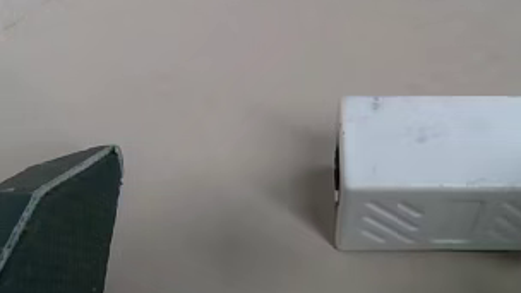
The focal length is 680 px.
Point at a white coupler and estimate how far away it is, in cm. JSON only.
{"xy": [461, 173], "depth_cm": 9.4}
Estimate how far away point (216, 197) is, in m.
0.11
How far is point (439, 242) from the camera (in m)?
0.11
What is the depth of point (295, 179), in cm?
11.6
